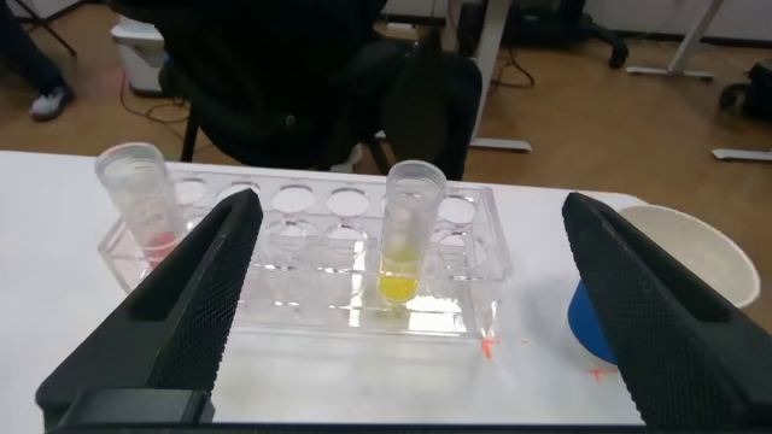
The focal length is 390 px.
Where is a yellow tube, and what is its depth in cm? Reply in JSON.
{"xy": [410, 235], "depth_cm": 21.2}
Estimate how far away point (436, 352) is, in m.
0.263
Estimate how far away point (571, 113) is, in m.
2.016
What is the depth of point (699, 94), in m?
2.280
